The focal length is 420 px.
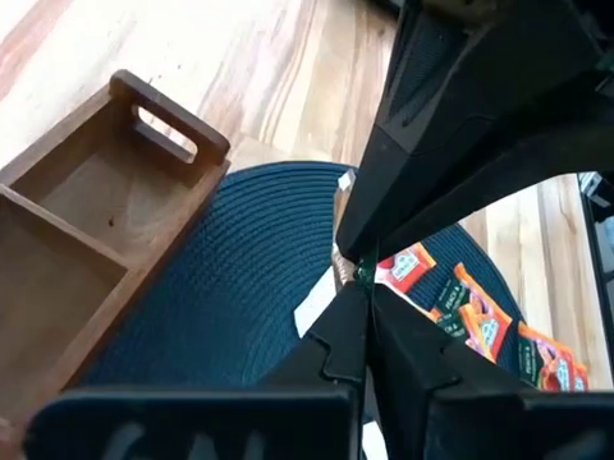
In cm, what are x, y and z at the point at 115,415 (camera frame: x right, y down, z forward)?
(-1.6, 1.5, 3.5)

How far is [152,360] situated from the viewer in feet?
0.767

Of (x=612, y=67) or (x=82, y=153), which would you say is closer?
(x=612, y=67)

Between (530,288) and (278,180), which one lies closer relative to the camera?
(278,180)

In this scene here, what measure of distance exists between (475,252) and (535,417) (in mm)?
381

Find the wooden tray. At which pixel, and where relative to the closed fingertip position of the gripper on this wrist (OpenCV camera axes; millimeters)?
(40, 257), offset (-155, -6, 114)

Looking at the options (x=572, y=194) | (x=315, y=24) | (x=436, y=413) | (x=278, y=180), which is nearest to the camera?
(x=436, y=413)

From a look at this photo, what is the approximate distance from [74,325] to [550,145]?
22.6 centimetres

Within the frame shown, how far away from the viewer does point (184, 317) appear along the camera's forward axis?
25.0 centimetres

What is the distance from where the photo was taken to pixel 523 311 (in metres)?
0.391

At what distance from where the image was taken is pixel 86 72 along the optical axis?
0.923 feet

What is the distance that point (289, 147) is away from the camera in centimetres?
33.6

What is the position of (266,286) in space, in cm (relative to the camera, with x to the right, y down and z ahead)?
(-2.7, 3.8, 28.0)

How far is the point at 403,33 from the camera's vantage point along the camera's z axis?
11.5 cm

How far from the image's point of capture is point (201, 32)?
338mm

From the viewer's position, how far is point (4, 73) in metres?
0.258

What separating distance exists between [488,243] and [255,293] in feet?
0.827
